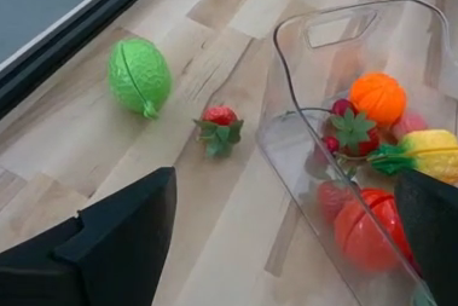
What lateral offset separates the small strawberry seen at 220,125 from the gripper's fingertips?
A) right: 36 mm
B) left: 36 mm

B

would 300 mm of forward travel leave the gripper short of the small strawberry seen at 220,125
A) No
B) Yes

A

